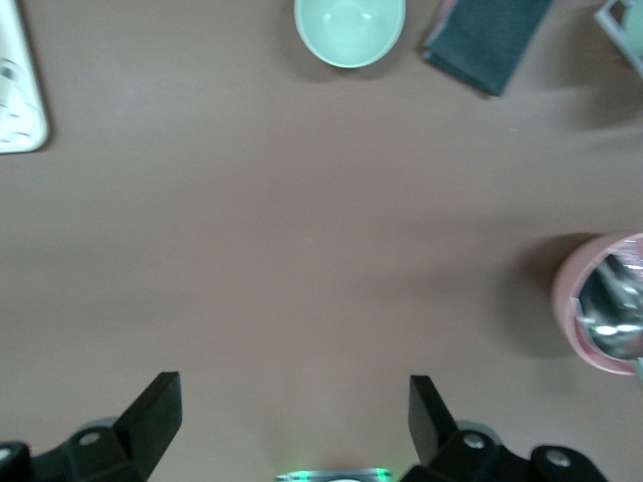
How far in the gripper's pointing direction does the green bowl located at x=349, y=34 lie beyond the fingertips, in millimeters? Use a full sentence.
To be level with the green bowl located at x=349, y=34, the gripper must still advance 348 mm.
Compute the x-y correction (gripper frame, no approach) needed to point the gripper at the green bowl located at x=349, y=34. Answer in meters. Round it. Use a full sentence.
The alignment correction needed for the green bowl located at x=349, y=34 in the tool frame is 0.05 m to the right and 0.28 m up.
